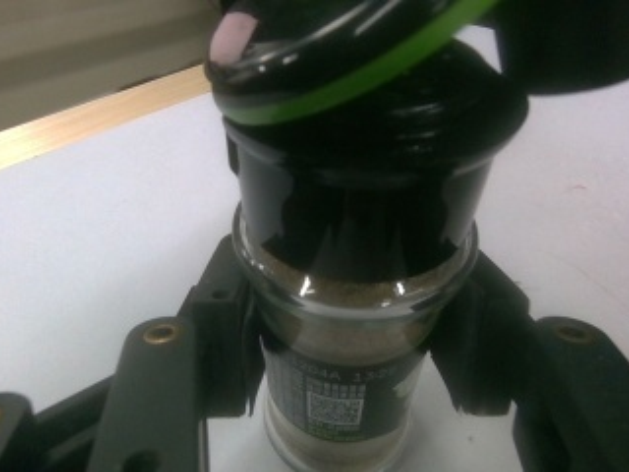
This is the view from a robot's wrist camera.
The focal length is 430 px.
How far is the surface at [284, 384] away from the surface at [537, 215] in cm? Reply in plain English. Somewhere around 16.8 centimetres.
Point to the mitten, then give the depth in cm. I can't find the mitten in this picture.
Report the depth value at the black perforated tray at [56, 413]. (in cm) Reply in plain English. I don't see the black perforated tray anywhere in the frame.
